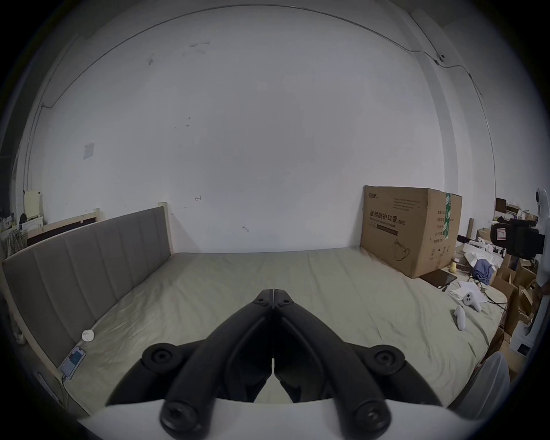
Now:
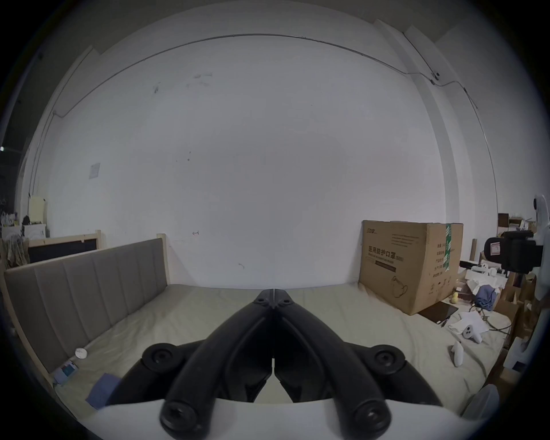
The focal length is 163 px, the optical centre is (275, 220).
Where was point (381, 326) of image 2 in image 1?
[385, 286]
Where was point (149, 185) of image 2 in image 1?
[147, 155]
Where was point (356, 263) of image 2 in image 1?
[357, 228]
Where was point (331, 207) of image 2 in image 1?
[333, 170]
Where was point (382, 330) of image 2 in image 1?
[387, 289]
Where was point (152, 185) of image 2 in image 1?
[151, 154]
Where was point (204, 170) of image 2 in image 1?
[205, 135]
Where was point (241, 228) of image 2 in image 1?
[244, 190]
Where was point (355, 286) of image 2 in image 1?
[357, 250]
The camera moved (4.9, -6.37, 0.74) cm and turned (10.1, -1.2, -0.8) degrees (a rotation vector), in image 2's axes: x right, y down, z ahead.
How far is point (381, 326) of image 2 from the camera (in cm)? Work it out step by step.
Same point in image 1: (385, 286)
Lens distortion: too large to triangulate
Depth: about 55.9 cm
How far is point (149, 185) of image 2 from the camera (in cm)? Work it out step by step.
Same point in image 1: (147, 155)
Lens distortion: too large to triangulate
Depth: about 104.2 cm
